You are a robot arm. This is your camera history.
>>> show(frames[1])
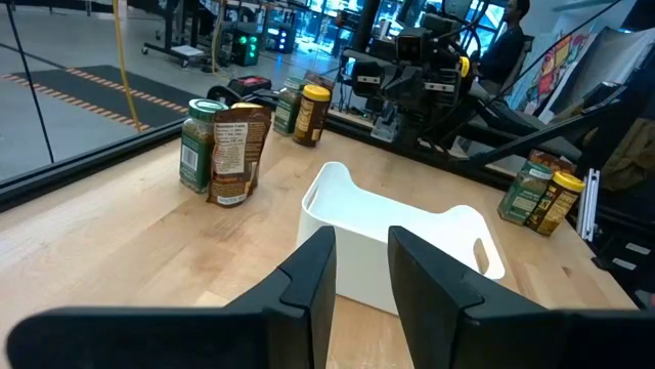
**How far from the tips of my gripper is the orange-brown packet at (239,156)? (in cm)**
30.8 centimeters

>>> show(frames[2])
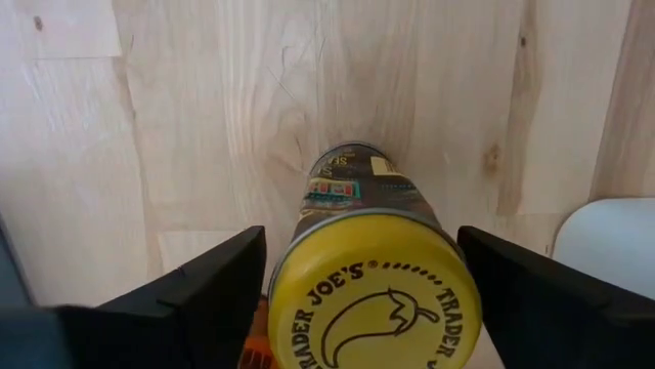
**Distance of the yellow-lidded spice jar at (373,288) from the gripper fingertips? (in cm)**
4.1 centimeters

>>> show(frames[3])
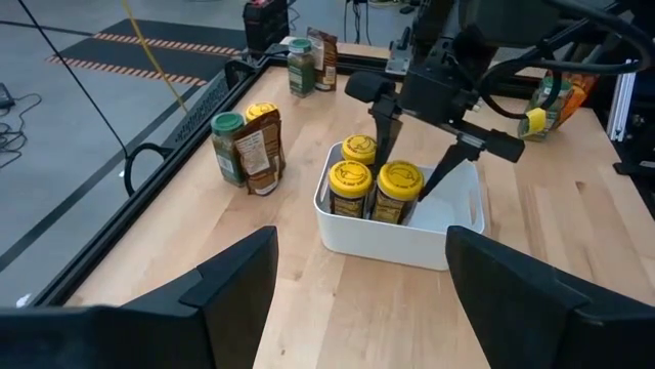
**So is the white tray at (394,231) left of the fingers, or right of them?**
right

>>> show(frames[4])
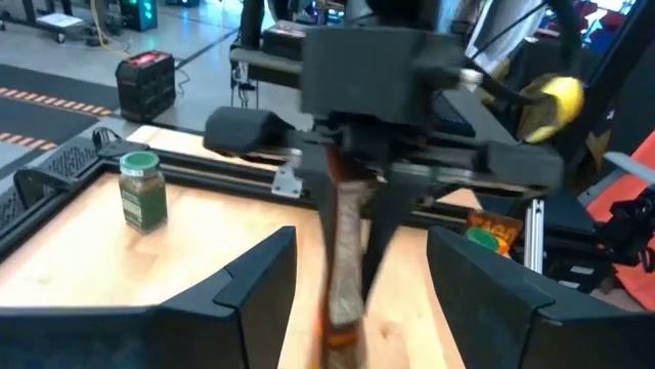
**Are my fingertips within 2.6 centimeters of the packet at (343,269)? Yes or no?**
no

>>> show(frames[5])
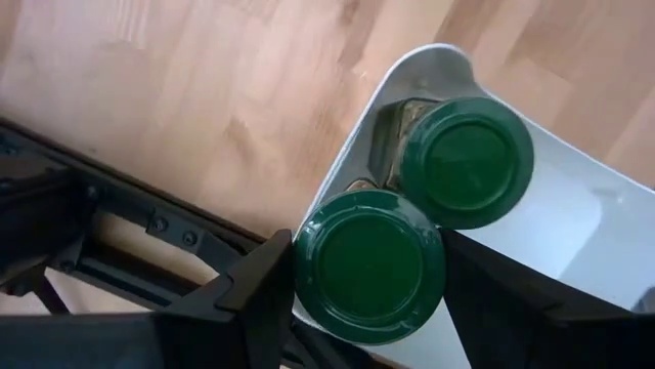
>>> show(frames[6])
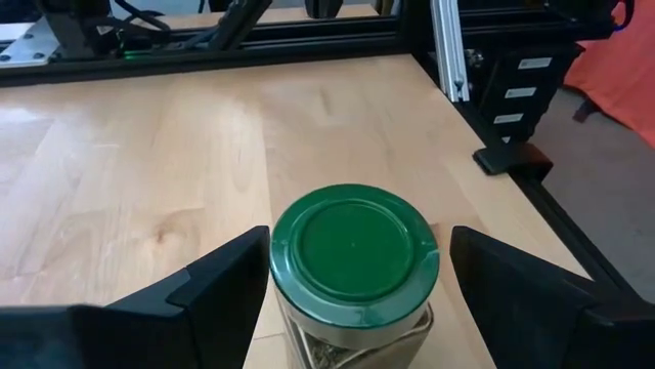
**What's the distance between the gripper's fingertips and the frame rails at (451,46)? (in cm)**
29.9 centimeters

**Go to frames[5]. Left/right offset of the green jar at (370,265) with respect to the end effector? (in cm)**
right by 0.1 centimeters

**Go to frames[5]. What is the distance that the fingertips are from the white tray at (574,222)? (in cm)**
20.2 centimeters

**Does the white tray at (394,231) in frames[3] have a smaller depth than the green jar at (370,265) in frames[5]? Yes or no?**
no

